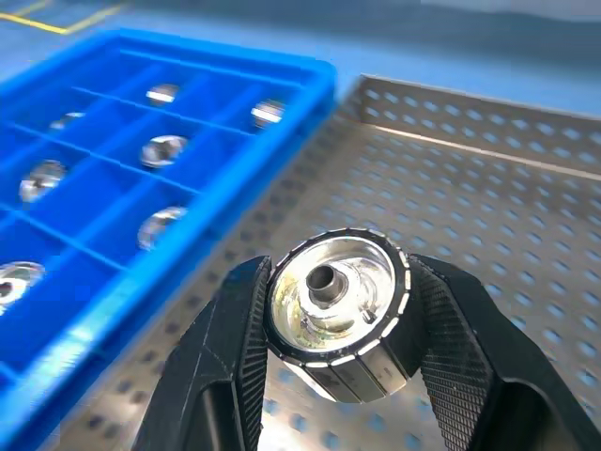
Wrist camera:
When the point at (88, 394) and the metal roller at (338, 310) are compared by distance to the camera, the closer is the metal roller at (338, 310).
The picture puts the point at (549, 279) at a depth of 0.21 meters.
Measured from the camera, the closer of the point at (481, 295) and the point at (234, 69) is the point at (481, 295).
Judging by eye, the point at (338, 308) is 0.08 meters from the camera.
The actual distance between the metal roller at (338, 310) and the point at (88, 394) is close to 0.15 meters.
Going straight from the point at (115, 191) to the point at (481, 295) covers 0.26 meters.
